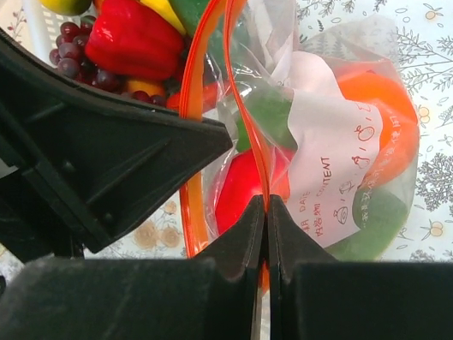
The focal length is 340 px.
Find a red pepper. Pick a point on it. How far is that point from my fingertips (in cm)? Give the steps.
Where the fingertips would meet: pixel (266, 203), depth ~ 14.9 cm
Red pepper: pixel (134, 43), depth ~ 32.9 cm
Forward = object depth - fingertip depth = 32.9 - 14.9 = 18.0 cm
Right of the fingertips ~ -13.2 cm
Down from the fingertips ~ -13.4 cm
Straight-line distance = sqrt(forward**2 + right**2 + down**2) = sqrt(18.0**2 + (-13.2)**2 + (-13.4)**2) = 26.0 cm
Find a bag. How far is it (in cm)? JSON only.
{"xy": [318, 114], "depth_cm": 18.5}
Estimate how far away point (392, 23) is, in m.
0.348
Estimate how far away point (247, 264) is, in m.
0.075
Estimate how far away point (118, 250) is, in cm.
47.6
